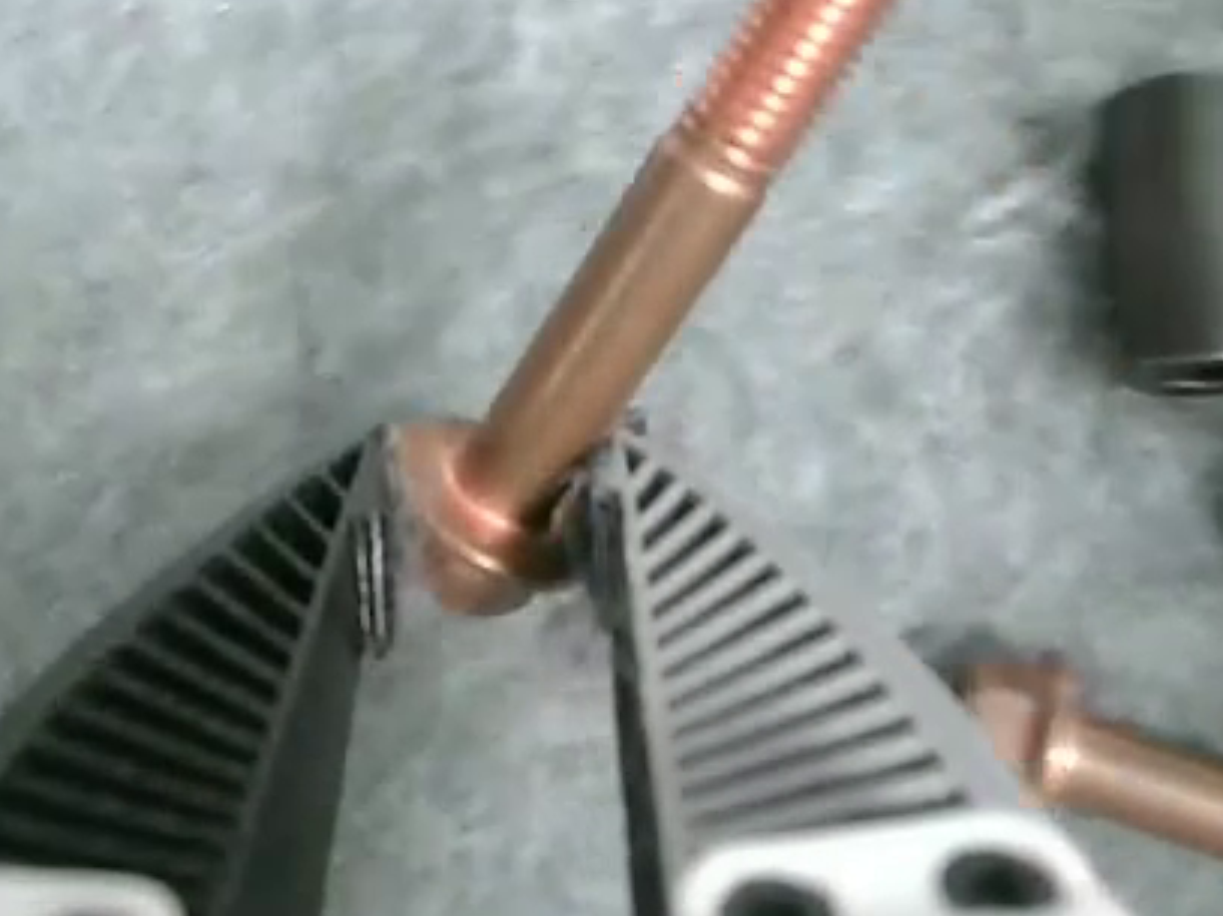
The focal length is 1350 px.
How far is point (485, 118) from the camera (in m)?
0.186
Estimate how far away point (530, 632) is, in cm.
16.1
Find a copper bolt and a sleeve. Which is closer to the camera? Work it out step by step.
Copper bolt: pixel (734, 130), depth ≈ 11.4 cm
Sleeve: pixel (1191, 238), depth ≈ 14.6 cm
Compare the depths: 11.4 < 14.6
Closer: copper bolt
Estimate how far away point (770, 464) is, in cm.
16.1
